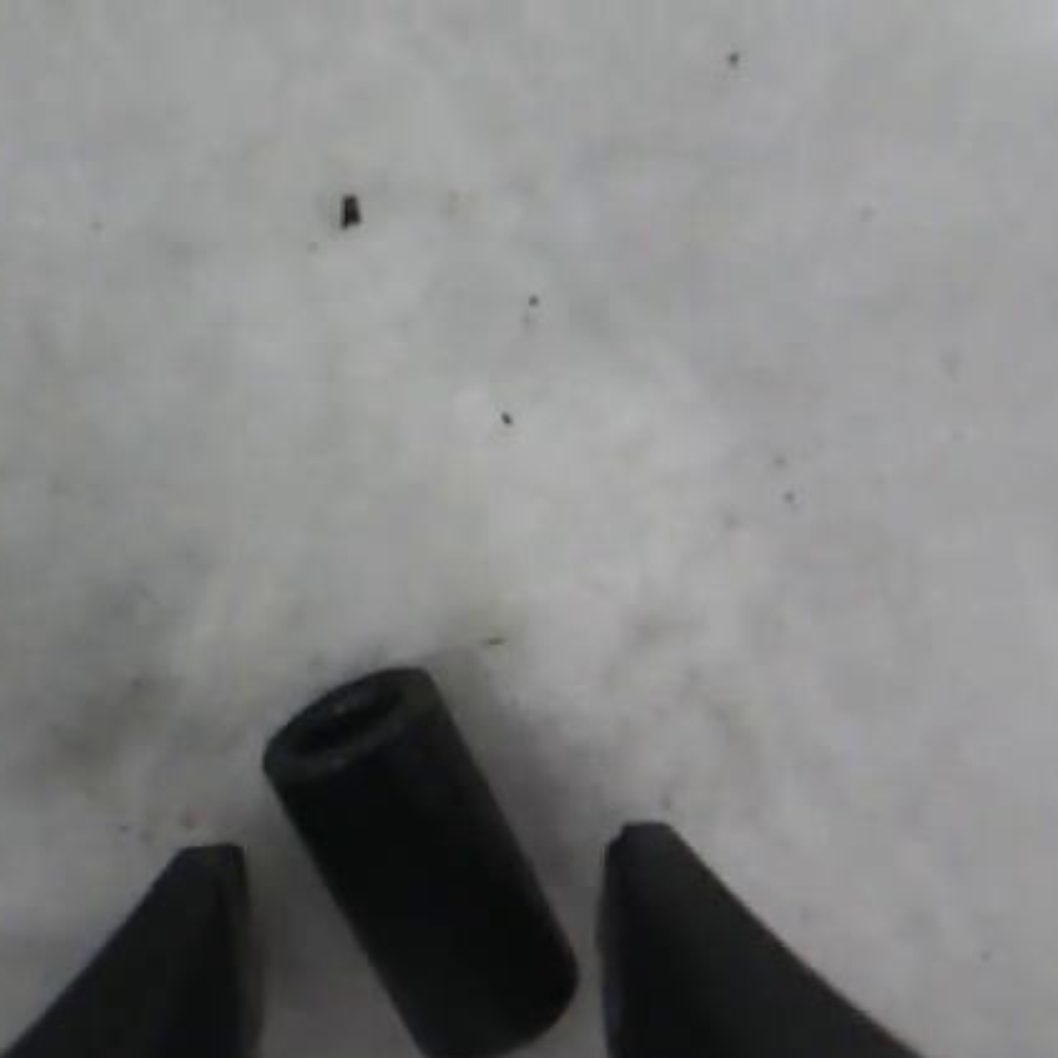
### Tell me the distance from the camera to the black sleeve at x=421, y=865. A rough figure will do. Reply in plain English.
4 in, roughly.

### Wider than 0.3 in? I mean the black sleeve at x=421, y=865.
Yes

